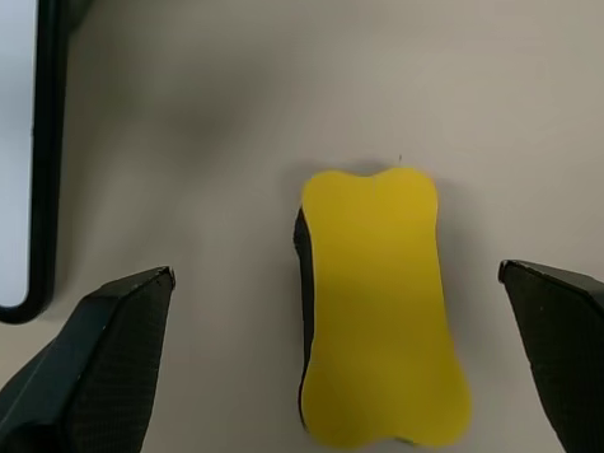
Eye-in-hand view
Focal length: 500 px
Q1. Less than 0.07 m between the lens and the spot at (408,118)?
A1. no

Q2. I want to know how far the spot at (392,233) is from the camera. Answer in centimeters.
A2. 12.8 cm

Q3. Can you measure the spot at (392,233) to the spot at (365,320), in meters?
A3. 0.023 m

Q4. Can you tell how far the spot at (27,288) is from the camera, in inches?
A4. 5.0 in

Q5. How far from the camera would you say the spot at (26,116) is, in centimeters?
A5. 11.1 cm

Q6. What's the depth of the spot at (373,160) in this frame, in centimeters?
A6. 15.1 cm

